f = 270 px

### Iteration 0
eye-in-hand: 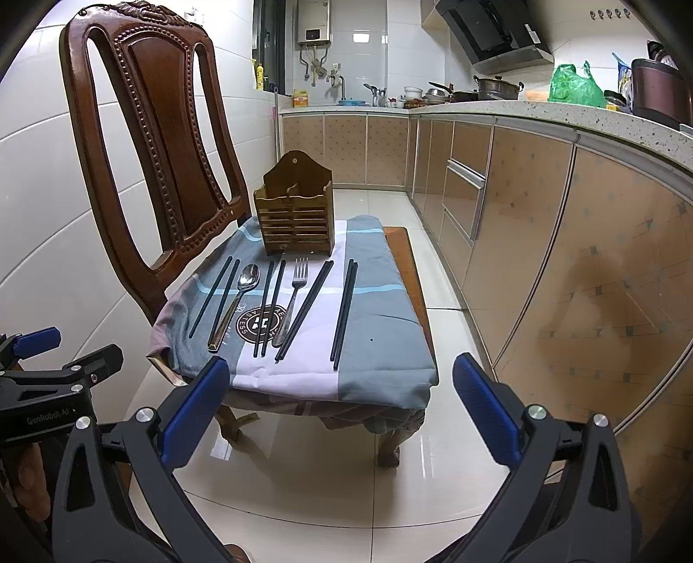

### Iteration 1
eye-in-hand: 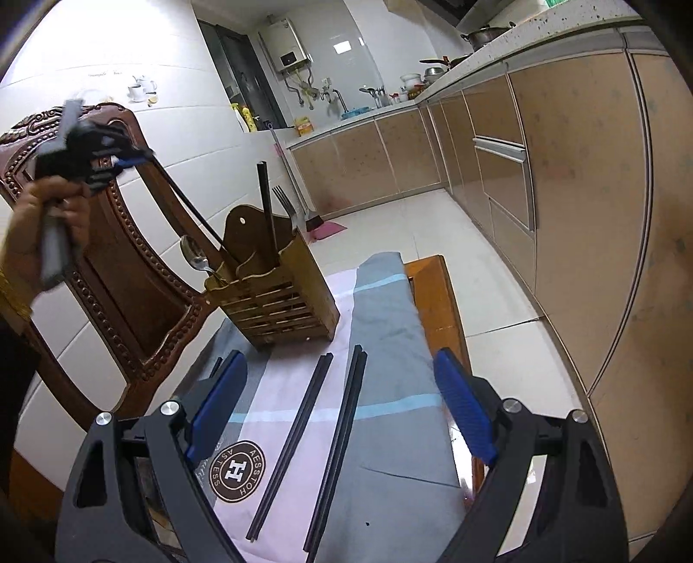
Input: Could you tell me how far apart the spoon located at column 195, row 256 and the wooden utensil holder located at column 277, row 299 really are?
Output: 14.8 centimeters
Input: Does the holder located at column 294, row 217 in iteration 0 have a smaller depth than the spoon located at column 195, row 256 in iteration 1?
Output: Nope
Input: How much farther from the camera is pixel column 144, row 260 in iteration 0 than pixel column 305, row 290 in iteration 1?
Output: 42.7 centimeters
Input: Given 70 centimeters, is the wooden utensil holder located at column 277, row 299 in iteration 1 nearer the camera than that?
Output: Yep
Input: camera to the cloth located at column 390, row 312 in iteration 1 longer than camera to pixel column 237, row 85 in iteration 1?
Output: Nope
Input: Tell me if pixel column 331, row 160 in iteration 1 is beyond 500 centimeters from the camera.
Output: Nope
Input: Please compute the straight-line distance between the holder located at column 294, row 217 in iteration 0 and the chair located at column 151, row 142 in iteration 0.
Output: 30.1 centimeters
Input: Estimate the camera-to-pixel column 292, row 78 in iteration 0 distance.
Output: 219.9 centimeters
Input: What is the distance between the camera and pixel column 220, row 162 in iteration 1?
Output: 119.9 centimeters
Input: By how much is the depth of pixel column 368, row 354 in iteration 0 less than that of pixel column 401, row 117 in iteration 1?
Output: 148.3 centimeters
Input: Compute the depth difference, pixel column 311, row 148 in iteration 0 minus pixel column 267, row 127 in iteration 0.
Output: 46.5 centimeters
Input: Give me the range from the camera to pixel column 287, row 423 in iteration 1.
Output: 25.7 centimeters
